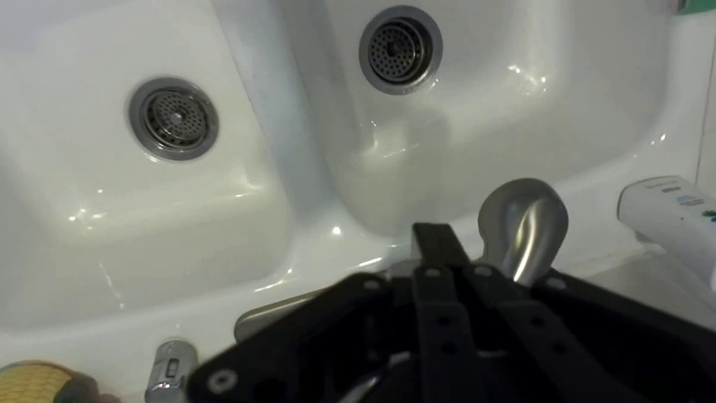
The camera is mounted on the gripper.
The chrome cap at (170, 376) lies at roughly 45.4cm from the camera.
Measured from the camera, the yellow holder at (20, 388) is 44.1cm away.
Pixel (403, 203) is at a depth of 55.0cm.
